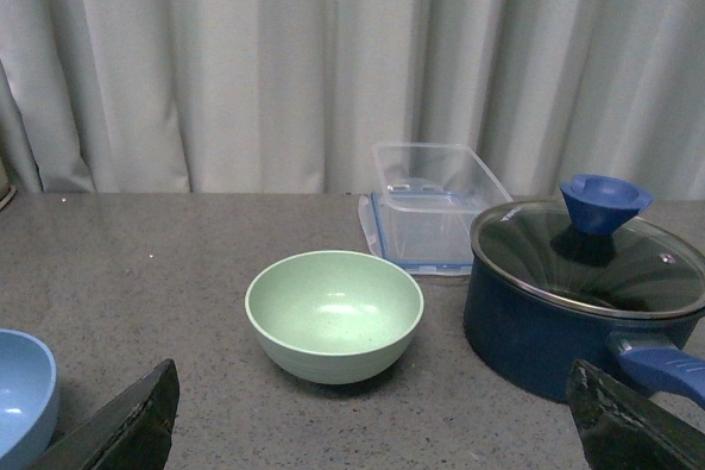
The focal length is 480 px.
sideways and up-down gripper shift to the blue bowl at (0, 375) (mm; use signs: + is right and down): [-243, 169]
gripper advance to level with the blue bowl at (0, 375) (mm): 177
